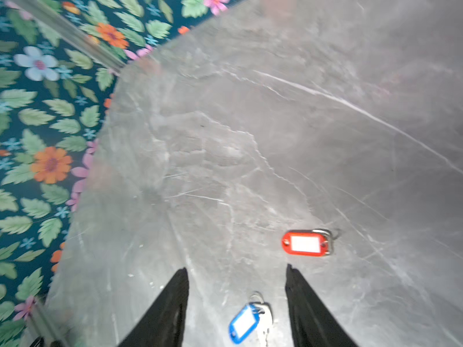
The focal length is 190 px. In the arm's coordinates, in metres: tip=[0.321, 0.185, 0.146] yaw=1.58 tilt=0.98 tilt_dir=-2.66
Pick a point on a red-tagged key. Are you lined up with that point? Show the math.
Red-tagged key: at (305, 243)
Spot straight below the gripper: (311, 260)
Gap right in the image ≈ -0.003 m
Gap up in the image ≈ 0.016 m
Image right, in the arm's axes = (cos(yaw), sin(yaw)) = (cos(1.58), sin(1.58)) = (-0.009, 1.000)
Image up, in the arm's axes = (-sin(yaw), cos(yaw)) = (-1.000, -0.009)
Move = gap right * image right + gap up * image up = -0.003 * (-0.009, 1.000) + 0.016 * (-1.000, -0.009) = (-0.016, -0.003) m
Goal = tip + move = (0.321, 0.185) + (-0.016, -0.003) = (0.305, 0.182) m
Length of the move = sqrt((-0.016)^2 + (-0.003)^2) = 0.016 m
Lined up (within 0.02 m)? 0.016 < 0.02, so yes
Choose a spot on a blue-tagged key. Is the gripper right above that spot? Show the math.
Blue-tagged key: at (245, 322)
Spot straight below the gripper: (311, 260)
Gap right in the image ≈ -0.082 m
Gap up in the image ≈ -0.063 m
Image right, in the arm's axes = (cos(yaw), sin(yaw)) = (cos(1.58), sin(1.58)) = (-0.009, 1.000)
Image up, in the arm's axes = (-sin(yaw), cos(yaw)) = (-1.000, -0.009)
Move = gap right * image right + gap up * image up = -0.082 * (-0.009, 1.000) + (-0.063) * (-1.000, -0.009) = (0.064, -0.081) m
Goal = tip + move = (0.321, 0.185) + (0.064, -0.081) = (0.385, 0.104) m
Length of the move = sqrt(0.064^2 + (-0.081)^2) = 0.103 m
Lined up (within 0.02 m)? 0.103 >= 0.02, so no
